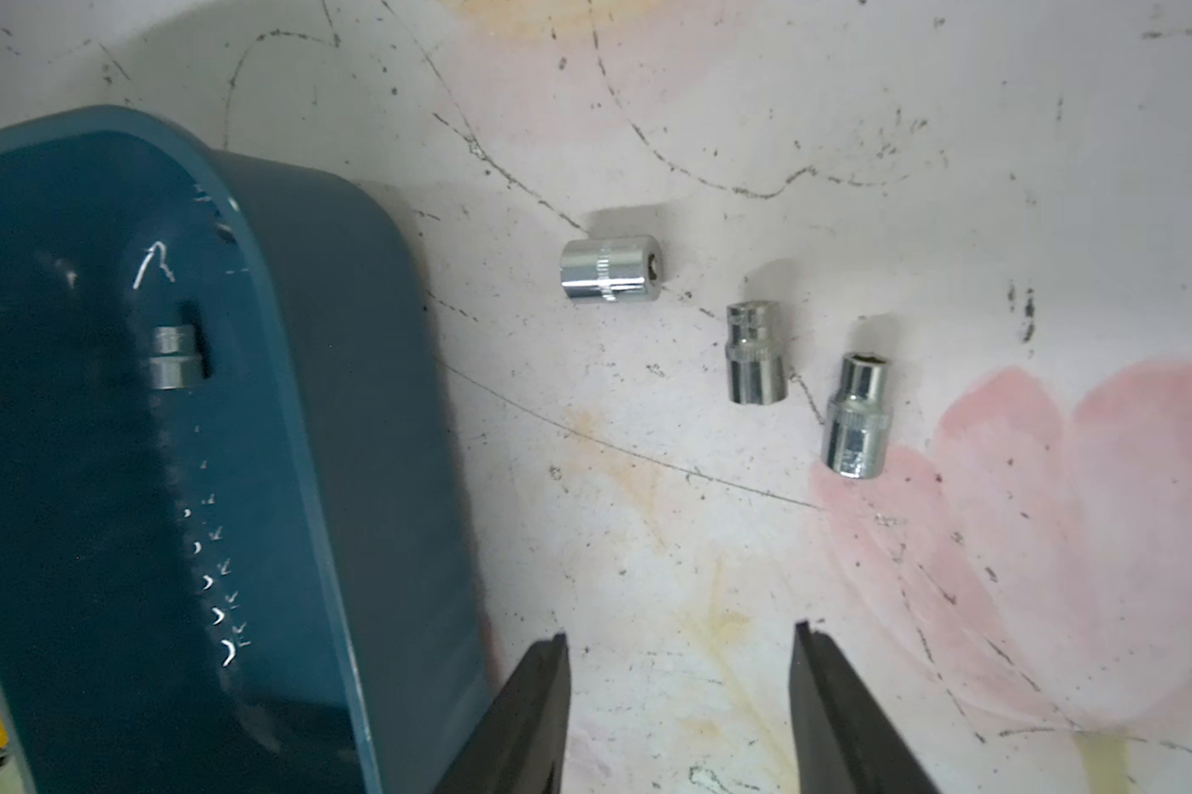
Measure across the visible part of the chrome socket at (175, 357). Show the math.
Physical span ≈ 2.4 cm
Opposite edges: (173, 326), (178, 388)
Span in pixels = sqrt((178 - 173)^2 + (388 - 326)^2) = 62 px
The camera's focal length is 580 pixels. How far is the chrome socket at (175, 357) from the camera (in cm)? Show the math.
Depth = focal length * physical span / span in pixels = 580 * 2.4 / 62 = 22.5 cm
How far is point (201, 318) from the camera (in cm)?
23.0
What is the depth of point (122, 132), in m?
0.137
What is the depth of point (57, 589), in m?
0.213
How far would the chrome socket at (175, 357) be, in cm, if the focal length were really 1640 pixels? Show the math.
Depth = focal length * physical span / span in pixels = 1640 * 2.4 / 62 = 63.5 cm
